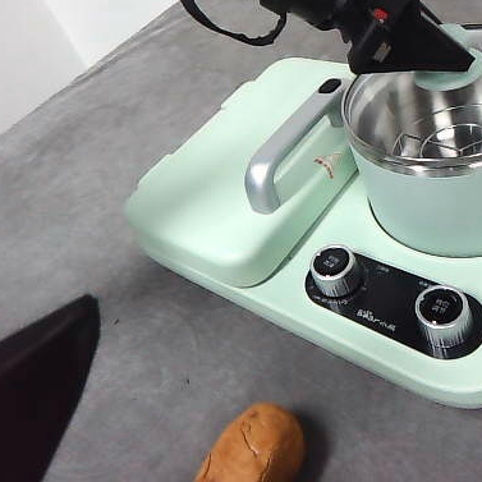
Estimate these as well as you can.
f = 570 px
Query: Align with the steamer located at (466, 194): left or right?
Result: right
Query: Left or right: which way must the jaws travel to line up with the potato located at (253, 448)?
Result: left
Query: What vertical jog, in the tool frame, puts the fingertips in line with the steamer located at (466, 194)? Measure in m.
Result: down: 0.072
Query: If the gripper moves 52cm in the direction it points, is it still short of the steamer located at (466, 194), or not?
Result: Nope
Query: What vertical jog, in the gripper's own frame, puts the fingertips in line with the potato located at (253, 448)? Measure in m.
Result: down: 0.214
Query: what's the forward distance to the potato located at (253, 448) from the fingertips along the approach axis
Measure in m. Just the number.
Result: 0.166
